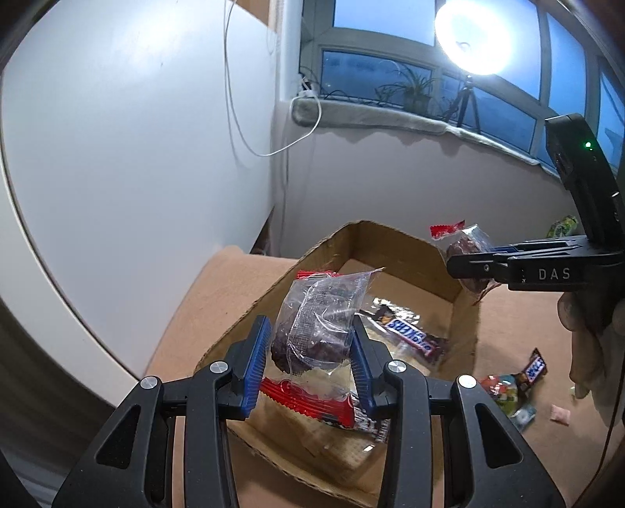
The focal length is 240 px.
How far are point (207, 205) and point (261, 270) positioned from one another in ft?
0.396

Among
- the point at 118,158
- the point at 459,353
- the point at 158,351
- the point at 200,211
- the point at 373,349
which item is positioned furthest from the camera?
the point at 200,211

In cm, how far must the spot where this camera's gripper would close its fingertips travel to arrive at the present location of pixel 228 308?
16.2

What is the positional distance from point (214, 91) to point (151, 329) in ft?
1.012

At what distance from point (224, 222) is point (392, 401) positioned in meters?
0.374

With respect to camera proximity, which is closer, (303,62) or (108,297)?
(108,297)

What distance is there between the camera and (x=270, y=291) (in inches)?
7.70

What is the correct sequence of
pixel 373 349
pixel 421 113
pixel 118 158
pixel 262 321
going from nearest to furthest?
pixel 373 349
pixel 262 321
pixel 118 158
pixel 421 113

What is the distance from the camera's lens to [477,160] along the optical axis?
1.763 ft

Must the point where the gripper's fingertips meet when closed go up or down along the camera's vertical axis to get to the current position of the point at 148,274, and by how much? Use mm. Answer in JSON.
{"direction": "up", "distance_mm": 22}

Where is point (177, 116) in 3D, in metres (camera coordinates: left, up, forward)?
(0.140, 0.155, 0.196)

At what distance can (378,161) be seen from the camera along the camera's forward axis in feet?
1.984

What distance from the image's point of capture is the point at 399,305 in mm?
260

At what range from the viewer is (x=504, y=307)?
0.263 meters

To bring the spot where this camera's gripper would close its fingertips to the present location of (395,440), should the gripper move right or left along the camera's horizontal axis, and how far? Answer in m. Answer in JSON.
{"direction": "right", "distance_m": 0.023}

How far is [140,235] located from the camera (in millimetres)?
185

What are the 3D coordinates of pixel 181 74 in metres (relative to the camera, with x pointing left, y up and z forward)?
(0.136, 0.200, 0.173)

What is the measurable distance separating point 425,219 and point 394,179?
168mm

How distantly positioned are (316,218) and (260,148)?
1.007 ft

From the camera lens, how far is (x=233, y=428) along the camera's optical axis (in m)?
0.113

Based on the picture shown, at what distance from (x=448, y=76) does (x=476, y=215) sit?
0.954 metres

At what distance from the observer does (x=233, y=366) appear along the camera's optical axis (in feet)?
0.258

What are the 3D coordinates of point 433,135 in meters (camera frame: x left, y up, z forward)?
(-0.342, 0.345, 0.528)

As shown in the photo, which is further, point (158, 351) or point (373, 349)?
point (158, 351)

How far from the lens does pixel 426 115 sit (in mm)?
926

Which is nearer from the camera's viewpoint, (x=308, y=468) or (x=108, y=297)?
(x=308, y=468)

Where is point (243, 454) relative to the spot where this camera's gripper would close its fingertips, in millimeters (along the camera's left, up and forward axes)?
(50, -116, 8)
